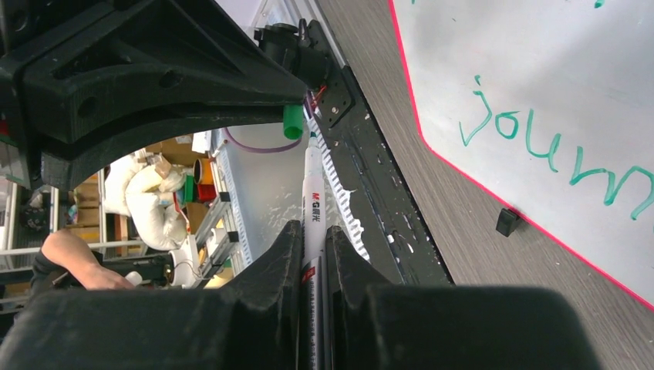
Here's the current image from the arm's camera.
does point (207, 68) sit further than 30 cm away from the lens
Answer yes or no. no
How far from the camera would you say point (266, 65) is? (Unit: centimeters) 17.9 cm
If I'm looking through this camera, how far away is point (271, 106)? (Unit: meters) 0.177 m
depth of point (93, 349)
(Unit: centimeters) 3.1 cm
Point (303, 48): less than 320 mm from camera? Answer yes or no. no
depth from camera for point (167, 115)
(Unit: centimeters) 14.3 cm
